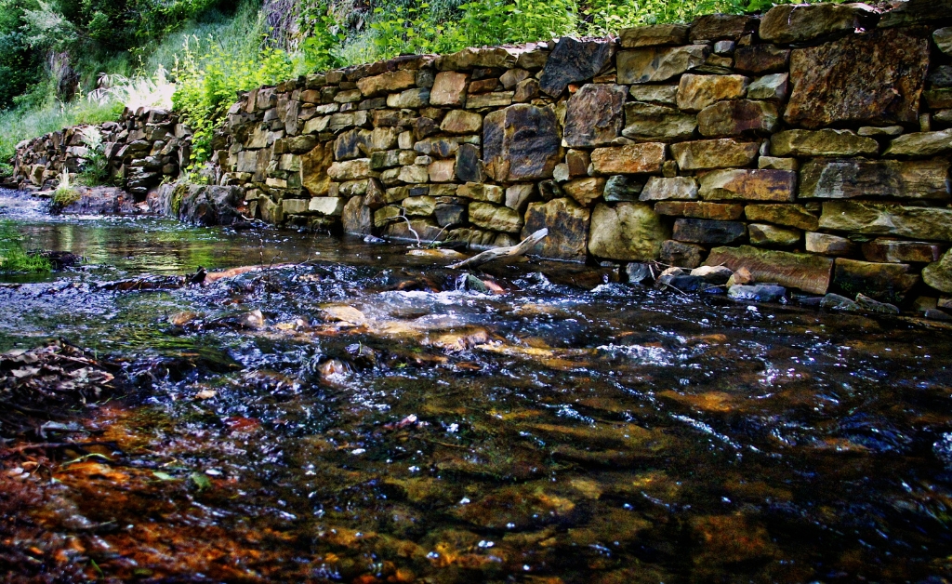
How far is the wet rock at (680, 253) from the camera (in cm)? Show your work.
Endpoints: (661, 248), (705, 256)
Real span ≈ 35.9 cm
Span in the image = √((705 − 661)² + (256 − 248)²) = 45 px
Focal length ≈ 610 px
Depth = focal length × real span / span in the image = 610 × 35.9 / 45 = 486.6 cm
